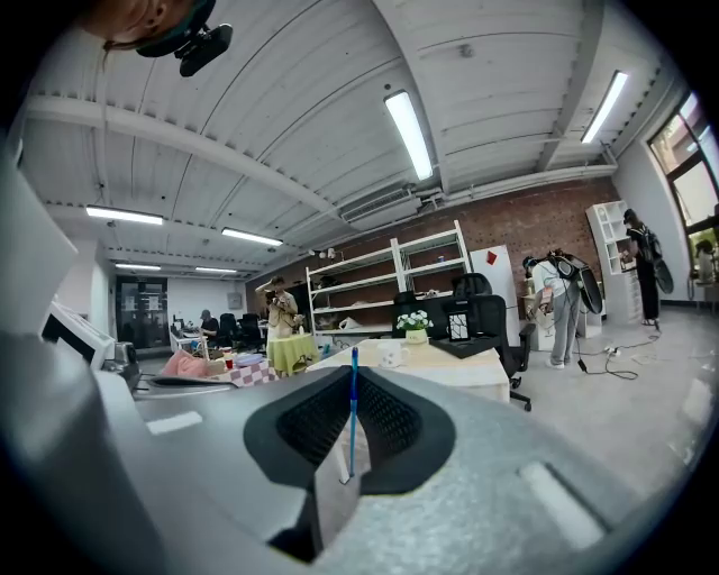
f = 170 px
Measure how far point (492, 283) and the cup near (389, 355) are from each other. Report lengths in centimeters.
215.4
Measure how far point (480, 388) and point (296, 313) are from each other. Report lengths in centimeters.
256.6
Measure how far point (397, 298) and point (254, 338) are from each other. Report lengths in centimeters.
381.7
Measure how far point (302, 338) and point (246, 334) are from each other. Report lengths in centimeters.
284.6
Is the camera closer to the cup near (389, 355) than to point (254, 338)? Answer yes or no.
yes
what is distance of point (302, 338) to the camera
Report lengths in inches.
81.8
